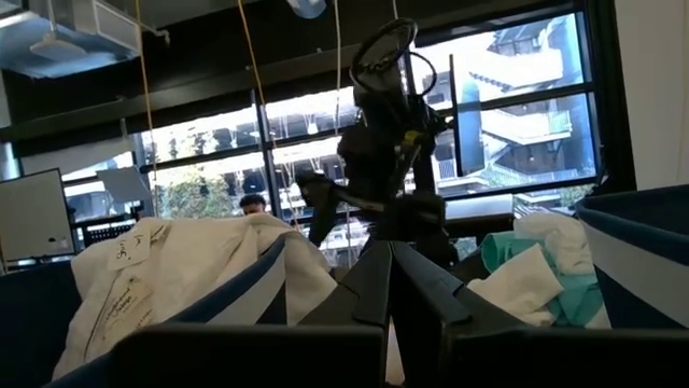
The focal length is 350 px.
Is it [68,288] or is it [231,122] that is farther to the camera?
[231,122]

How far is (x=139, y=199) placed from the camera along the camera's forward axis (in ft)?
10.933

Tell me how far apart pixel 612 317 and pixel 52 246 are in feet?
14.087

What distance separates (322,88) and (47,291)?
10.269ft

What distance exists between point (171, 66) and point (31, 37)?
1.013 metres

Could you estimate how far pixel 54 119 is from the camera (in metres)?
3.524

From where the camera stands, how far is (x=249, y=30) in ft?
10.509

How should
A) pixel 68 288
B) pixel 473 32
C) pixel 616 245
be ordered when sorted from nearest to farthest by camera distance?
pixel 616 245 < pixel 68 288 < pixel 473 32

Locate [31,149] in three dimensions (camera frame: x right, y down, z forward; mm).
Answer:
(-3322, -509, 3621)

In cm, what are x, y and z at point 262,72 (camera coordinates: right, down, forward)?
(-79.1, -115.5, 321.1)

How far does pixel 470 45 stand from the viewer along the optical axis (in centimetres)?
305.8

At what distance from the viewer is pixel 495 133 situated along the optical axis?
10.215ft

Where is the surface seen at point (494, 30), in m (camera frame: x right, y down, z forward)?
(1.286, -1.459, 3.019)

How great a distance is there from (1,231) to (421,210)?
4.527m

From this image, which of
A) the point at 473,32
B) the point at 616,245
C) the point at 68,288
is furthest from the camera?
the point at 473,32

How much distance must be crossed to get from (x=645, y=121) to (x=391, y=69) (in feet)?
1.787

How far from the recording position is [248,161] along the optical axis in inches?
133.48

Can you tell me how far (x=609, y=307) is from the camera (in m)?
0.204

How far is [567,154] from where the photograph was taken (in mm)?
3028

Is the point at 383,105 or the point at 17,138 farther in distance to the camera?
the point at 17,138

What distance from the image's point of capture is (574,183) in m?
2.986

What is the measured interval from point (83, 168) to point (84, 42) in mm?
1354
